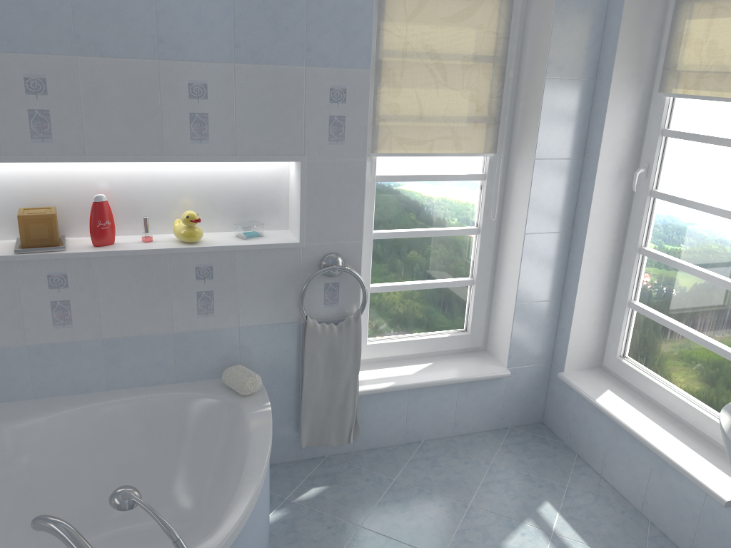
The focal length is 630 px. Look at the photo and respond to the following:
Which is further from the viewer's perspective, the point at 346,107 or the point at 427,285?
the point at 427,285

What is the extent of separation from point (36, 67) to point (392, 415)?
1969 mm

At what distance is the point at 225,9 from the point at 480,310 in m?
1.77

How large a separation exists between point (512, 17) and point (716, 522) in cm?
211

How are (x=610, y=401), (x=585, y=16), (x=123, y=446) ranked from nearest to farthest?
(x=123, y=446) < (x=585, y=16) < (x=610, y=401)

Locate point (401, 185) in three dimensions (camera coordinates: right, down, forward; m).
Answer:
(0.16, -0.39, 2.78)

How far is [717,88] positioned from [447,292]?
4.51 feet

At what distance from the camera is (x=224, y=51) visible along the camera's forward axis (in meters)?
2.18

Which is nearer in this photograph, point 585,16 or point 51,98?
point 51,98

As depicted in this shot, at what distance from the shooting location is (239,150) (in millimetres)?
2305

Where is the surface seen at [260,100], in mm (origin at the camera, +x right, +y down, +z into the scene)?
(-378, -624, 2273)

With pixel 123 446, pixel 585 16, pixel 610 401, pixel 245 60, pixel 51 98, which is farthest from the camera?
pixel 610 401

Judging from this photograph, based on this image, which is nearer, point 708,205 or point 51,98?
point 51,98

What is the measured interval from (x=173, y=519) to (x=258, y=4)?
1.88 meters

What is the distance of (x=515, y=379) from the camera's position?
307cm

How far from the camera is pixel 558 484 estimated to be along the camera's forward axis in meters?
2.74

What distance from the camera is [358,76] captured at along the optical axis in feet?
7.74

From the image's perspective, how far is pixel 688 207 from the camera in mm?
2528

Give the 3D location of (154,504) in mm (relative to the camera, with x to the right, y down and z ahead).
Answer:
(-793, 866, 2380)

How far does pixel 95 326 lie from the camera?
7.67 feet

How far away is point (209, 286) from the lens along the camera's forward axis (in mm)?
2431

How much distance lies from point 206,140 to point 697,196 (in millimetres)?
1890

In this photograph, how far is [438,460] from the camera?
113 inches
